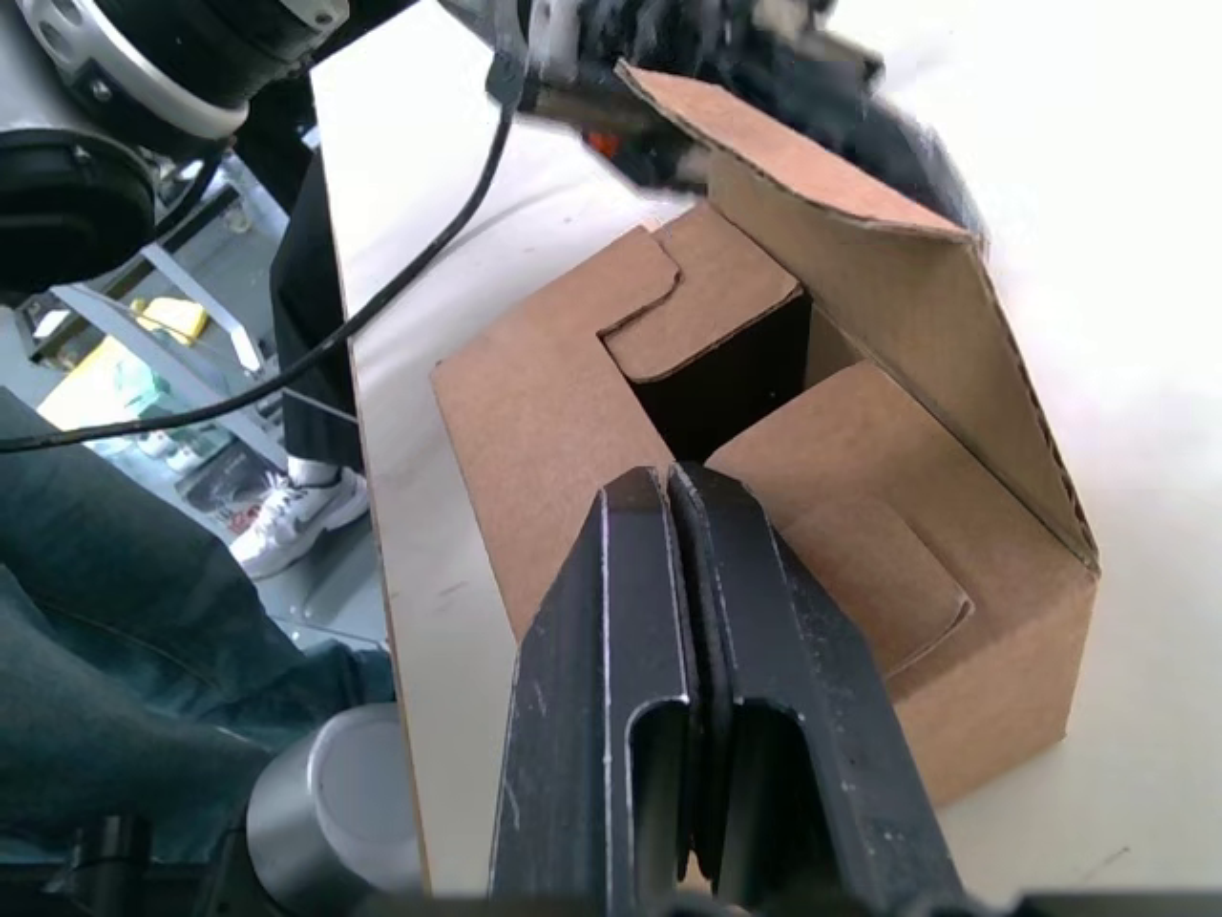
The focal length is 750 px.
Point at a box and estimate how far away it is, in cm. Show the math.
Position in the image: (804, 339)
Opposite edges: (520, 306), (1086, 629)
Size in the image = √((1086 - 520)² + (629 - 306)²) = 652 px
True size ≈ 11.3 cm
Depth = focal length · true size / size in the image = 750 · 11.3 / 652 = 13.0 cm
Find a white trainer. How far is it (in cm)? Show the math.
Position in the image: (294, 514)
Opposite edges: (275, 483), (315, 541)
Size in the image = √((315 - 275)² + (541 - 483)²) = 70 px
True size ≈ 12.4 cm
Depth = focal length · true size / size in the image = 750 · 12.4 / 70 = 132.9 cm
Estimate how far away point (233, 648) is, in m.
0.817
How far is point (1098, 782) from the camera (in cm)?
12.0
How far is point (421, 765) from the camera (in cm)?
18.4
